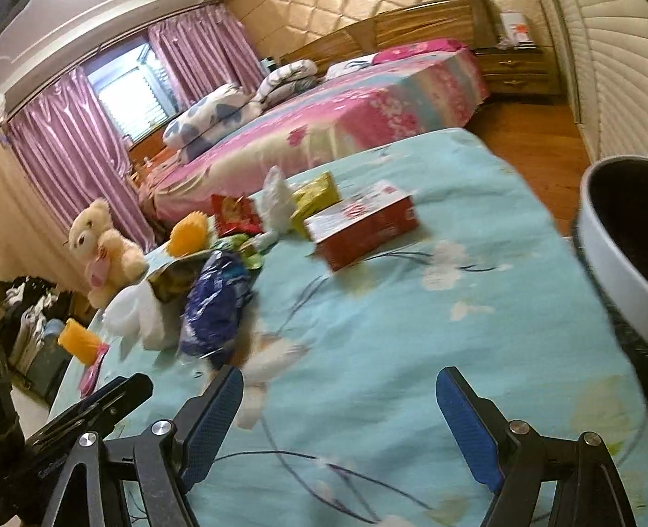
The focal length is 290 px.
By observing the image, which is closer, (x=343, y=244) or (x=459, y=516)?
(x=459, y=516)

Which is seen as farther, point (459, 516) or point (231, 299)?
point (231, 299)

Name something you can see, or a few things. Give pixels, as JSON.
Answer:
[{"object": "white-rimmed bin", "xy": [631, 269]}]

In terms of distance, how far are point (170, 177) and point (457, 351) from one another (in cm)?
186.9

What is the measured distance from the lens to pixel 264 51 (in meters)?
2.524

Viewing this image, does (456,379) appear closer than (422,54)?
Yes

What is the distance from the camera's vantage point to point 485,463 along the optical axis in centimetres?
5.8

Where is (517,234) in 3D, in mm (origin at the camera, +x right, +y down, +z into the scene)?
(134, -24, 171)

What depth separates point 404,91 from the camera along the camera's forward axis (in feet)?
2.783

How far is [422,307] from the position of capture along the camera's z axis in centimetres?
17.0

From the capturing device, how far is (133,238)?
2.094 m

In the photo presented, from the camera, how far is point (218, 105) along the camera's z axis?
4.842 feet

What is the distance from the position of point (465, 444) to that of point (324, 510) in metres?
0.085

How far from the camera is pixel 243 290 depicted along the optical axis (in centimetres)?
25.4

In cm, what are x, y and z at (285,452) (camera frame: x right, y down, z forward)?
(-2.4, 10.7, 14.0)

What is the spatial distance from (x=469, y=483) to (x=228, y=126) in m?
1.861

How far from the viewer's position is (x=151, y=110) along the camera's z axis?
248.4 cm

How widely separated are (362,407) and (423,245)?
124 mm
